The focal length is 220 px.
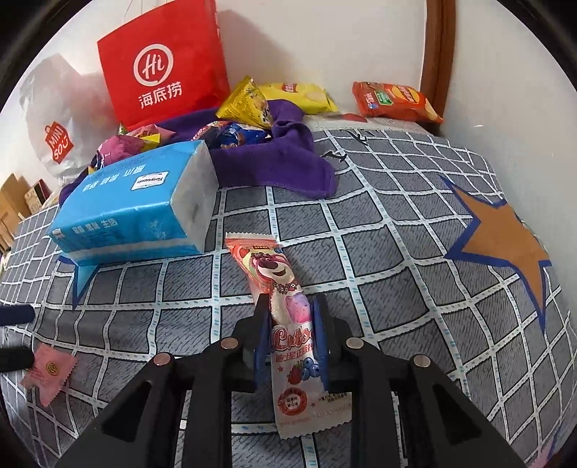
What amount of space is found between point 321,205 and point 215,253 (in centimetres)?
9.2

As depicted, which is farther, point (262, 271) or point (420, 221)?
point (420, 221)

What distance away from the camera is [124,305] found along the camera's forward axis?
123 millimetres

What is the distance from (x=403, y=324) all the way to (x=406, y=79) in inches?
21.90

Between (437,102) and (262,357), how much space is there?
607 mm

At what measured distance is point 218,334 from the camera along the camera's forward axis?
0.114m

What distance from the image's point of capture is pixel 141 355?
100 mm

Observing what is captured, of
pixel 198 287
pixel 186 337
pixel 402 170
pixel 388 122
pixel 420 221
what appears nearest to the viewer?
pixel 186 337

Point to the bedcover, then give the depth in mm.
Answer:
[379,252], 145 mm

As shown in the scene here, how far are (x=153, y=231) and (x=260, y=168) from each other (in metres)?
0.108

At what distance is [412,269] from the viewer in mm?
131

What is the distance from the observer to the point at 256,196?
7.45 inches

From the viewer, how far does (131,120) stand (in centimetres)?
29.7

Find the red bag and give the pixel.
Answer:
(162, 68)

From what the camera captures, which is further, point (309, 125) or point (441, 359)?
point (309, 125)

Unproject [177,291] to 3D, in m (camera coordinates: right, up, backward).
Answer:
(-0.076, -0.031, -0.132)

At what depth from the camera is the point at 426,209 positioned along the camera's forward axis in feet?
0.564

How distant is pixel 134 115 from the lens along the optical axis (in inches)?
11.50

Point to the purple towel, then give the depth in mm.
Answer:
[289,162], 184 mm

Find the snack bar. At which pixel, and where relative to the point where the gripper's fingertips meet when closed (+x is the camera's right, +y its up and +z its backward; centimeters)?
(285, 299), offset (-0.5, 0.9, 1.8)

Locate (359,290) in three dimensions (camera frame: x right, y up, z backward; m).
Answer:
(0.040, -0.027, -0.129)
